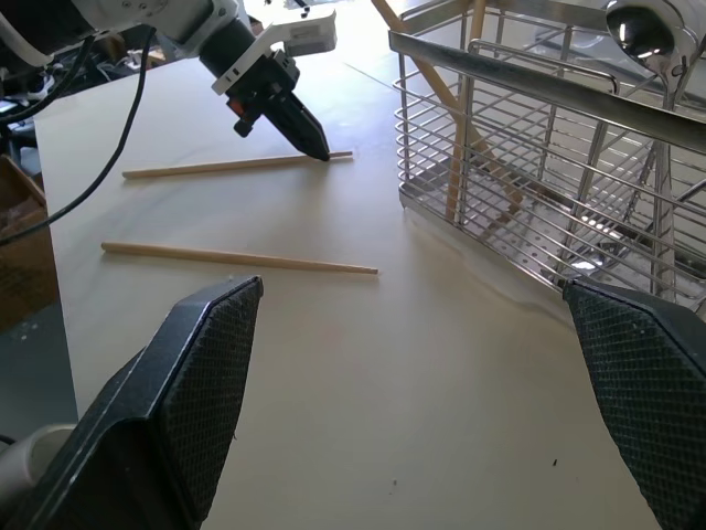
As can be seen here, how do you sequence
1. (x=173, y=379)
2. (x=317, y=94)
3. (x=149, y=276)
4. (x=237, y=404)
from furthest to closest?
(x=317, y=94)
(x=149, y=276)
(x=237, y=404)
(x=173, y=379)

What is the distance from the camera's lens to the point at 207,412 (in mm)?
69

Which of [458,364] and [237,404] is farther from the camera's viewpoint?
[458,364]

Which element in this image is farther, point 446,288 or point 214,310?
point 446,288

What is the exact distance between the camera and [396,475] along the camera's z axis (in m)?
0.212

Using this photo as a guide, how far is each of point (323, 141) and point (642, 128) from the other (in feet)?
0.965

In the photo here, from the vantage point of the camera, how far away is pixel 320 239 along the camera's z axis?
345 mm

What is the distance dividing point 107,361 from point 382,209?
0.231 meters

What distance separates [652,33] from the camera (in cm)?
19.5

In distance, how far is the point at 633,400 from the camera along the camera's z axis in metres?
0.075

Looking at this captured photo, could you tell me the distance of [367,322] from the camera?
282 mm

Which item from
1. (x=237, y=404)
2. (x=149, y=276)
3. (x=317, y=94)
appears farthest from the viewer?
(x=317, y=94)

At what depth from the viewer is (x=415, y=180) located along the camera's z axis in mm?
356

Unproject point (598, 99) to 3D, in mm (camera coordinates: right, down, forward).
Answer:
(96, -63, 164)

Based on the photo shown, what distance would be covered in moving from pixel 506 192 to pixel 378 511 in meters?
0.231

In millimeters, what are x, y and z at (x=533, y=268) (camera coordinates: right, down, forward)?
(123, 3, 287)

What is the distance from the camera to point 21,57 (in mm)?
293

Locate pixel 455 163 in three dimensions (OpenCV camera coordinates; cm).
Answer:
(7.3, -6.8, 29.7)

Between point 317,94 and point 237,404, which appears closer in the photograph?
point 237,404

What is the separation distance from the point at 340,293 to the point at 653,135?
0.198m

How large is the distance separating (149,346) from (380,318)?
0.223 metres

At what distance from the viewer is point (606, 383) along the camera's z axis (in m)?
0.084

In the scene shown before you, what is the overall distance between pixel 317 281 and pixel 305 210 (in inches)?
3.35
